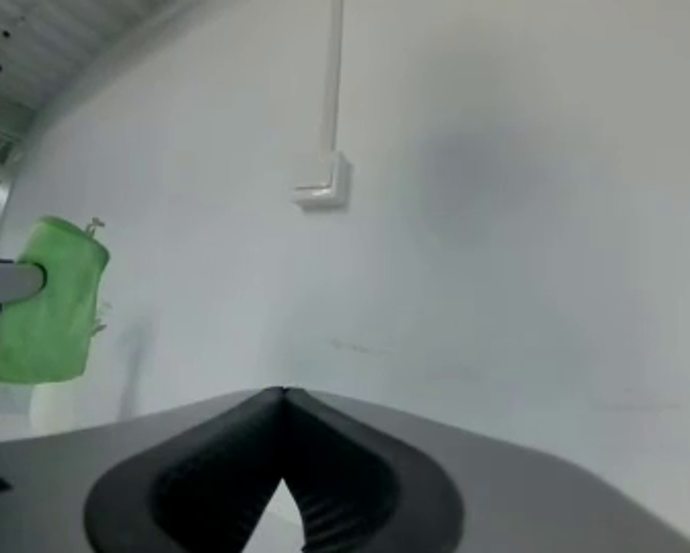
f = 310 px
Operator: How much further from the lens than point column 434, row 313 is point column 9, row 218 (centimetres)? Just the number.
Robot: 106.1
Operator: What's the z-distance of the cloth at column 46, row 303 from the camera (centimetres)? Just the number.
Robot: 19.1
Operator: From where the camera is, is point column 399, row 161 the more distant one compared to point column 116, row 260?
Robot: nope
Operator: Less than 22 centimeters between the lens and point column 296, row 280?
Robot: nope
